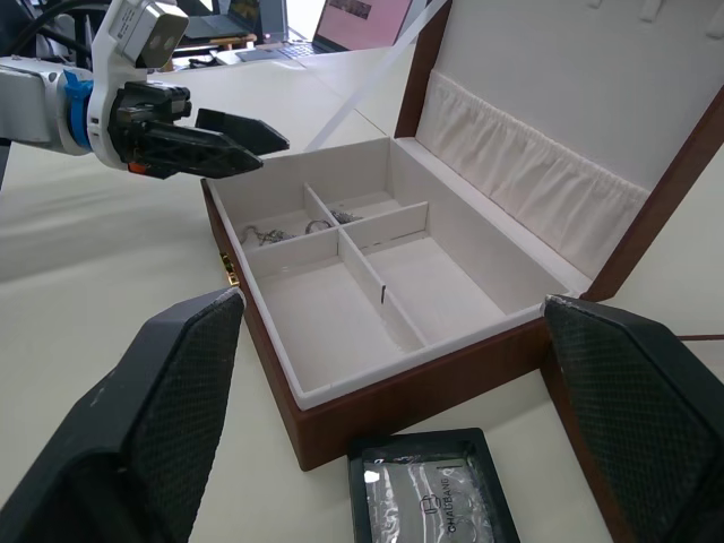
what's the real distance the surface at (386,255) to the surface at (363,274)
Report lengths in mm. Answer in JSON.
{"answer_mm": 48}
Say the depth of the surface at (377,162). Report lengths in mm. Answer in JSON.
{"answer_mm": 389}
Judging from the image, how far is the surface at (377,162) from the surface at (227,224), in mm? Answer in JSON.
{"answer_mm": 160}
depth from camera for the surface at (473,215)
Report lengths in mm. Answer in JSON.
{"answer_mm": 309}
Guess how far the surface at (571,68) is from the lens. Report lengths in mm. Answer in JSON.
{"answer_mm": 249}
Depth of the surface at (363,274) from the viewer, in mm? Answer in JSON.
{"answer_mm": 308}
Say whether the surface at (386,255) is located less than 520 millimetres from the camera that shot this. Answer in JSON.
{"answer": true}
